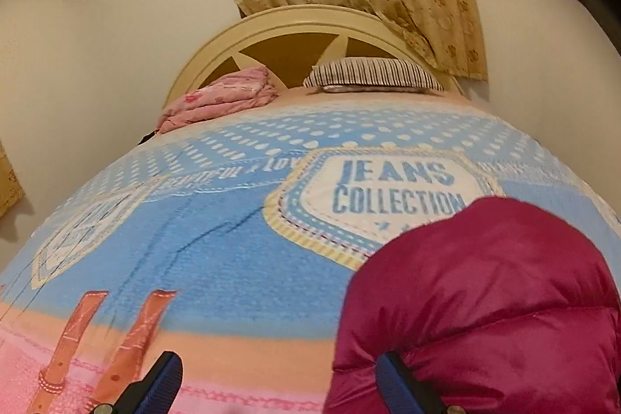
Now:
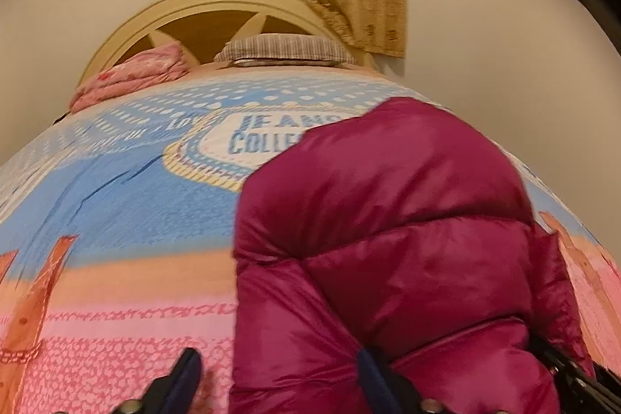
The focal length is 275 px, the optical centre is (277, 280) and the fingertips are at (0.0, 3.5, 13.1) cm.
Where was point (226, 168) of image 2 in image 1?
[332, 232]
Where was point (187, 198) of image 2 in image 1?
[292, 267]
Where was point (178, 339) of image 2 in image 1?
out of view
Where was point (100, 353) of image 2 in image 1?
out of view
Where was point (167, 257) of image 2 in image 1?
[271, 340]
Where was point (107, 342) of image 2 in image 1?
out of view
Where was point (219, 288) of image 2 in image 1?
[324, 385]
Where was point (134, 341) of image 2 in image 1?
out of view
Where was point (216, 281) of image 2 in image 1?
[321, 377]
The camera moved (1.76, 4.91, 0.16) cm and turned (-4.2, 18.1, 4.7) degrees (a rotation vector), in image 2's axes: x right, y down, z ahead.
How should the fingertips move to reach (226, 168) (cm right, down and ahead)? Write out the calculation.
Same point in image 1: (332, 232)
Lens distortion: too large to triangulate
Depth ≈ 27.2 cm
Right of the camera ≈ -5.4 cm
Down from the camera ≈ -11.9 cm
Offset = (right, down, depth) - fingertips = (-5.4, -11.9, 27.2) - (0.0, 3.5, 13.1) = (-5.4, -15.4, 14.1) cm
Would closing now pinch that exact spot? no
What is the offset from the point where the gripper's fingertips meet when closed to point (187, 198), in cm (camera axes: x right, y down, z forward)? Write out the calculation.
Same point in image 1: (292, 267)
Lens distortion: too large to triangulate
Depth ≈ 23.7 cm
Right of the camera ≈ -8.3 cm
Down from the camera ≈ -7.6 cm
Offset = (right, down, depth) - fingertips = (-8.3, -7.6, 23.7) - (0.0, 3.5, 13.1) = (-8.3, -11.1, 10.6) cm
Would closing now pinch that exact spot? no
